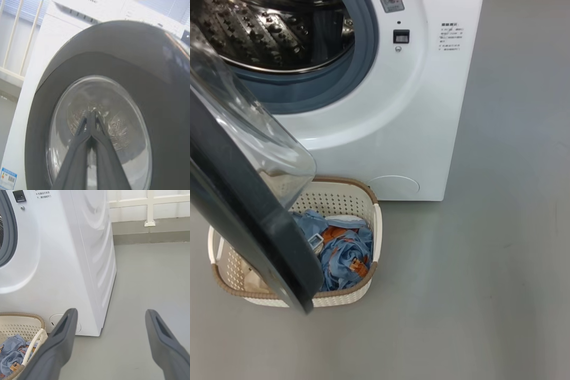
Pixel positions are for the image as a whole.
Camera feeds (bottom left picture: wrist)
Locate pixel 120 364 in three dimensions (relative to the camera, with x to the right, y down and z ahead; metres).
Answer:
(0.076, 0.233, 0.495)

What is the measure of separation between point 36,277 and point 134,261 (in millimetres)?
613

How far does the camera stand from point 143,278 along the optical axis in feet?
2.618

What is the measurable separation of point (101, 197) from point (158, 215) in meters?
0.768

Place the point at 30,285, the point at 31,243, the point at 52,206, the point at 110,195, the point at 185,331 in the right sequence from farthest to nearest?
the point at 110,195, the point at 185,331, the point at 30,285, the point at 31,243, the point at 52,206

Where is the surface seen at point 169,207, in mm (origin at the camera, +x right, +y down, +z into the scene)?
(499, -518, 1114)

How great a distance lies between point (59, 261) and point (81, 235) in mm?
78

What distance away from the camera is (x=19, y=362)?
0.436 metres

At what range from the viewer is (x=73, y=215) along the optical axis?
0.364 meters

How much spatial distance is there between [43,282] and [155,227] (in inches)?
34.44

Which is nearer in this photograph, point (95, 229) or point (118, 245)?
point (95, 229)

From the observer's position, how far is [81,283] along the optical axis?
0.430 metres

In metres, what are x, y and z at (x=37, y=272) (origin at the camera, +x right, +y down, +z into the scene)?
(-0.141, -0.031, 0.438)

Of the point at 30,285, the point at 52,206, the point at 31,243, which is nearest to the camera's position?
the point at 52,206

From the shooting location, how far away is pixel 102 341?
1.880ft

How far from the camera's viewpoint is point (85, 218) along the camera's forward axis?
16.77 inches

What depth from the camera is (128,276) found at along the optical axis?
0.834 meters

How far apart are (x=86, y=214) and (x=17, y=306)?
1.153 ft

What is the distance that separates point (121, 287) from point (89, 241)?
37.2cm

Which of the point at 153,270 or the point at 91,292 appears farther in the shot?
the point at 153,270

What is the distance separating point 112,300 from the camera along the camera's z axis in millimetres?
720

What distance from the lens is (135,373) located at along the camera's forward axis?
467 mm

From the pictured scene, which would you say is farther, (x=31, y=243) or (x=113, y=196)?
(x=113, y=196)
